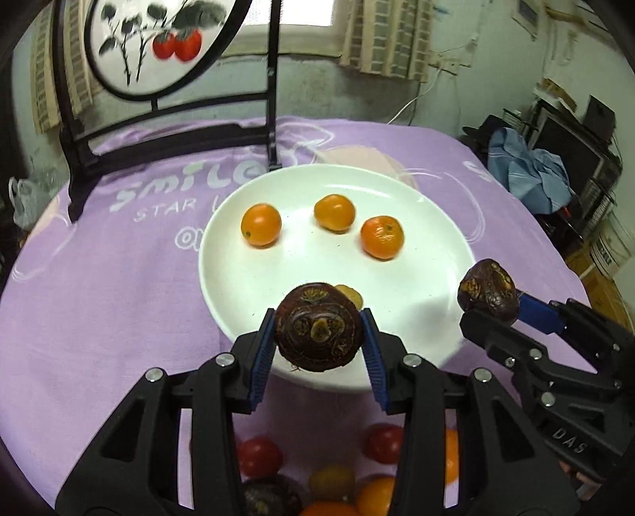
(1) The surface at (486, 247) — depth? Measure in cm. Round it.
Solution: It's roughly 25 cm from the lens.
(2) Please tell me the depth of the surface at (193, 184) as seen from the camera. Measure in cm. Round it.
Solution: Its depth is about 28 cm.
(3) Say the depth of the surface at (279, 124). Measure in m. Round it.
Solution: Its depth is about 0.42 m.
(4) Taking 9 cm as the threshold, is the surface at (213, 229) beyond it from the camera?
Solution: Yes
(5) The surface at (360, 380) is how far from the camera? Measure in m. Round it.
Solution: Looks like 0.13 m.
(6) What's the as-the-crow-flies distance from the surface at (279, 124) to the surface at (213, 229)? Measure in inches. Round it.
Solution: roughly 12 in
